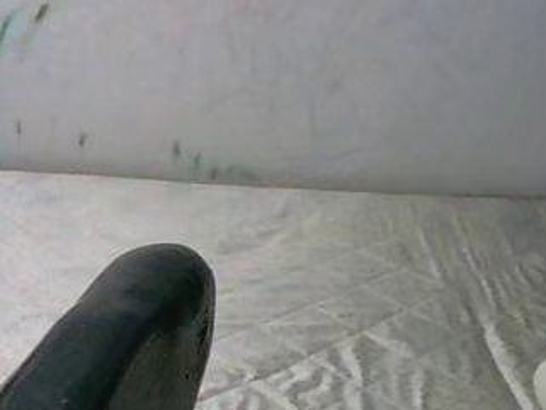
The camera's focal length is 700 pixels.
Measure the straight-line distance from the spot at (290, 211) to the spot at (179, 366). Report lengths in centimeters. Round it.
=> 119cm
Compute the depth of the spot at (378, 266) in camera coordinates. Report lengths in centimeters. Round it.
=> 107cm
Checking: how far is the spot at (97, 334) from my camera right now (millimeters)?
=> 78mm
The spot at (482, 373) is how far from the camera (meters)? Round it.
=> 0.82m
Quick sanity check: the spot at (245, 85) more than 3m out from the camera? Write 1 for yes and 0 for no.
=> 0
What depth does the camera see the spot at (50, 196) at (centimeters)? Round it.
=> 132cm
